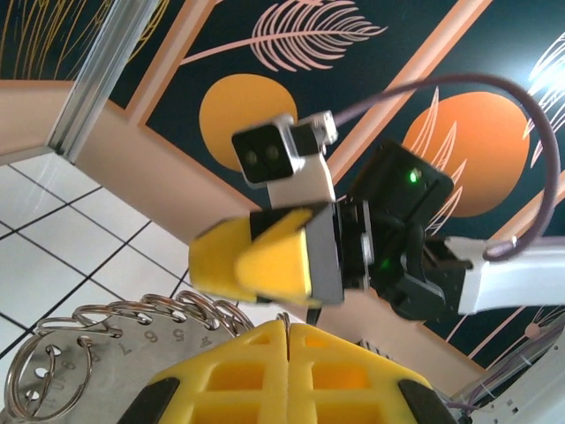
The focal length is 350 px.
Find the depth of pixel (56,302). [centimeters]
Maybe 38.1 centimeters.
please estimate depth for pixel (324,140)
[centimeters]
Roughly 24.1 centimeters from the viewpoint.
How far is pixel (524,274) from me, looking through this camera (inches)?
Looks like 12.2 inches.
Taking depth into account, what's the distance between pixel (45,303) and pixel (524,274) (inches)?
18.8 inches
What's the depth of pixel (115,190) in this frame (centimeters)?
Roughly 68.6 centimeters.
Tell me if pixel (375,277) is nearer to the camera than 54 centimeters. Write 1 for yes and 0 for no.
1
